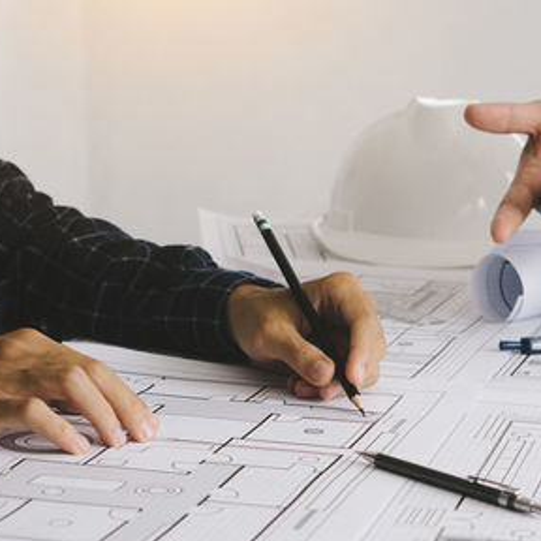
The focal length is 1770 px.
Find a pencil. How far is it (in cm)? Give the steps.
Position in the image: (309, 310)
Opposite edges: (256, 213), (365, 416)
Apparent size = sqrt((365 - 256)**2 + (416 - 213)**2) = 230 px
Actual size ~ 18.2 cm
Depth = focal length * actual size / apparent size = 1770 * 18.2 / 230 = 140.1 cm
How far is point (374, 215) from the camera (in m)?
1.879
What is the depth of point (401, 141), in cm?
186.8
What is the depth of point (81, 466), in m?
1.236
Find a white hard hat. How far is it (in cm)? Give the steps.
Position in the image: (419, 188)
Opposite edges: (324, 245), (513, 136)
Apparent size = sqrt((513 - 324)**2 + (245 - 136)**2) = 218 px
Actual size ~ 22.9 cm
Depth = focal length * actual size / apparent size = 1770 * 22.9 / 218 = 185.9 cm
